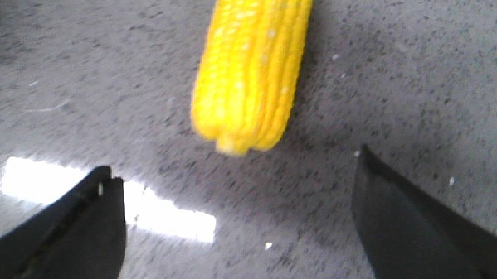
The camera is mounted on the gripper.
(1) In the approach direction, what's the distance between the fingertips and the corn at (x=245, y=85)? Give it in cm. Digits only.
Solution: 8.0
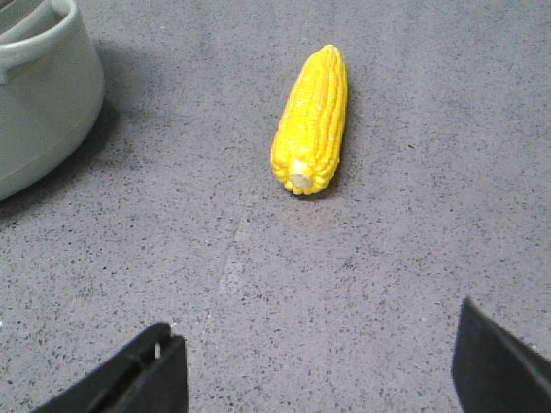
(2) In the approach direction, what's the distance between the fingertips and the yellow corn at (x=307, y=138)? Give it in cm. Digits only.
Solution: 24.4
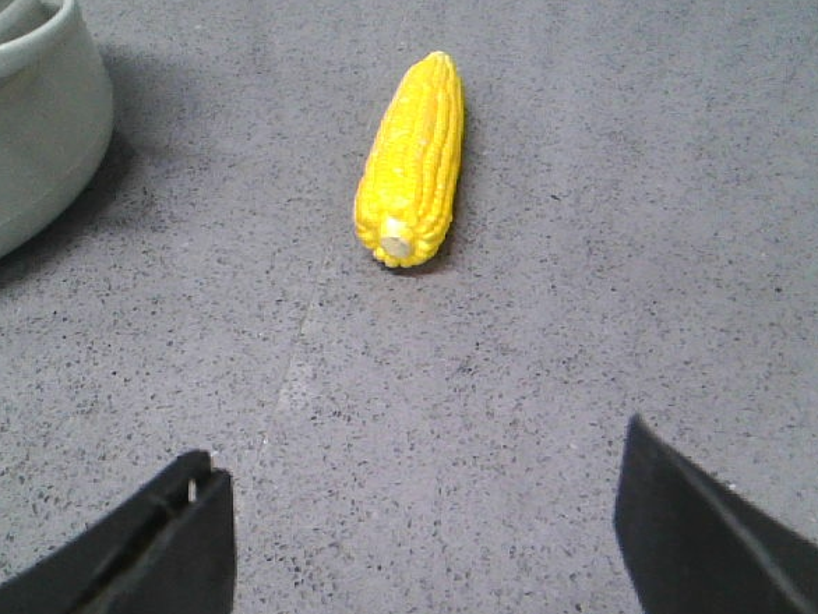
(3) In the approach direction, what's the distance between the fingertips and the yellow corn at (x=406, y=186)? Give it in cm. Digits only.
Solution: 24.3
